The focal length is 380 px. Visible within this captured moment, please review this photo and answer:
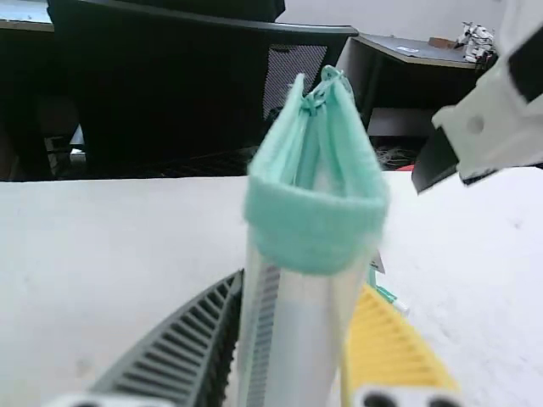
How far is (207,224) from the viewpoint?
434 mm

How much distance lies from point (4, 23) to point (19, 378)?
112.1 centimetres

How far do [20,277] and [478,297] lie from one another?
1.452 ft

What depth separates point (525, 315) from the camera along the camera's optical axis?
14.85 inches

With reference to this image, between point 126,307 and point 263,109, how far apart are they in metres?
0.485

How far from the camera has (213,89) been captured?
25.46 inches

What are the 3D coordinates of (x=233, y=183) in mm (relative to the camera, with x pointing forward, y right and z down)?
(511, -52, -30)

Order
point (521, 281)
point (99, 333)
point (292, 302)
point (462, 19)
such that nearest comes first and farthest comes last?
point (292, 302) → point (99, 333) → point (521, 281) → point (462, 19)

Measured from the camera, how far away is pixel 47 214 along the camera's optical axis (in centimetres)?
42.3

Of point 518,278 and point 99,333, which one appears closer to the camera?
point 99,333

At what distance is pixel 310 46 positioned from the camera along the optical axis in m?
0.671

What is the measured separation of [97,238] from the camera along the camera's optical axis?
1.307 ft

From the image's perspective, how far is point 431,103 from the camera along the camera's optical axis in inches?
93.04

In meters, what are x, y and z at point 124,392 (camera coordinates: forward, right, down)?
(0.083, -0.032, 0.040)

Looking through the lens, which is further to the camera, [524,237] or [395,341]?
[524,237]

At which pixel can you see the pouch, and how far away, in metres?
[310, 254], 0.090 metres

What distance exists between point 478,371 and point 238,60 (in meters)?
0.533

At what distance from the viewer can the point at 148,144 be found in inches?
26.98
